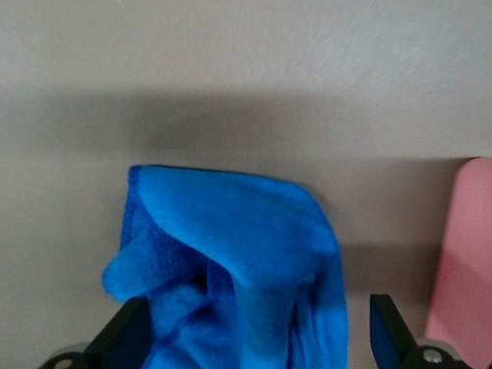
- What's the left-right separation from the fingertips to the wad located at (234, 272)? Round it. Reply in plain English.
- The lateral shift required before the jaws line up with the wad located at (234, 272) is 1 centimeter to the left.
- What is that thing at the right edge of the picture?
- It is a smooth, flat pink object with a rounded corner, only partly in view.
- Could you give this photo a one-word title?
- Cloth
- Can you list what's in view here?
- Blue cloth, pink object, black gripper fingers, grey surface
